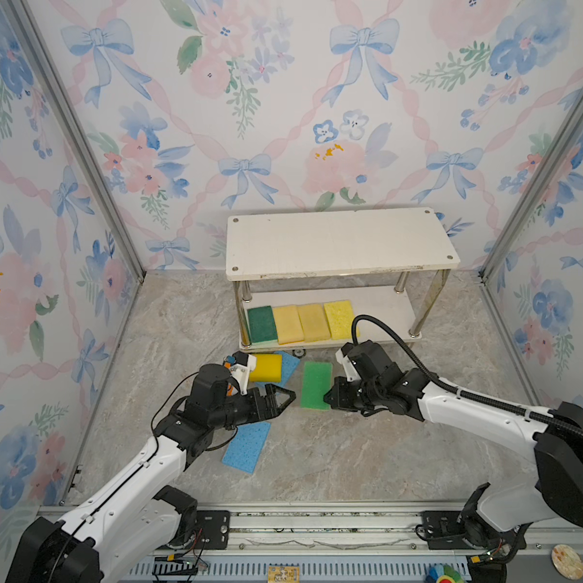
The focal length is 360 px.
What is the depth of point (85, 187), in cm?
96.2
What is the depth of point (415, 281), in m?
1.207
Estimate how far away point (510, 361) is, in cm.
103.3
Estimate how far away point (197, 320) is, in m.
1.110
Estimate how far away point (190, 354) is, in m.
1.032
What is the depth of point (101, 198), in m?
1.002
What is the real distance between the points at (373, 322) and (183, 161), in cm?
67.5
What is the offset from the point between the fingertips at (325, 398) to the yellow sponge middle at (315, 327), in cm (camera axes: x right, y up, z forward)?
-1.5, 15.8, 14.0
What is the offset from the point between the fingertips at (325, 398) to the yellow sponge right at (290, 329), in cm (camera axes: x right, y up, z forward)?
-8.3, 15.5, 13.5
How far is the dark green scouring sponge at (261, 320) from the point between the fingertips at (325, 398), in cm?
28.3
